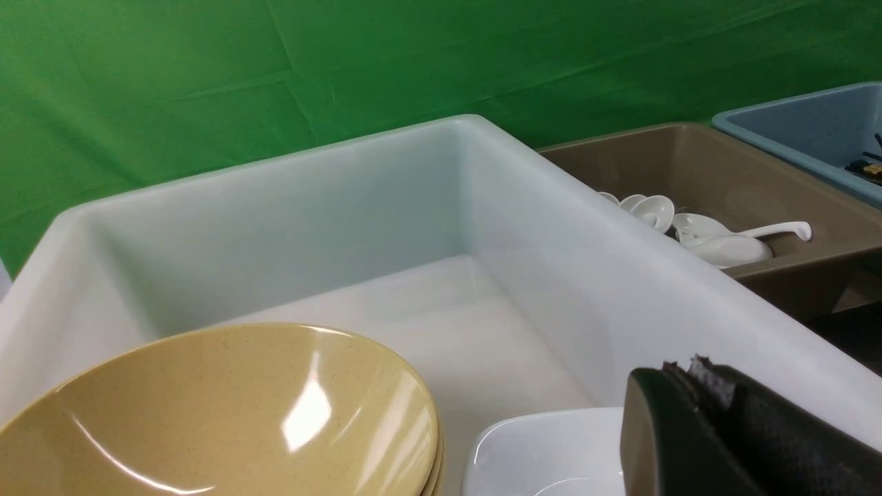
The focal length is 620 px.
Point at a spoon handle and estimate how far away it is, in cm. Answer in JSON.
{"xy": [797, 228], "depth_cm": 52.1}
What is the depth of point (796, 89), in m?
0.753
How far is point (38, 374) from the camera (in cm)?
39.8
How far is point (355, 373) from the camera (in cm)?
39.4
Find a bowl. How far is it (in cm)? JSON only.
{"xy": [258, 408], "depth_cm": 40.4}
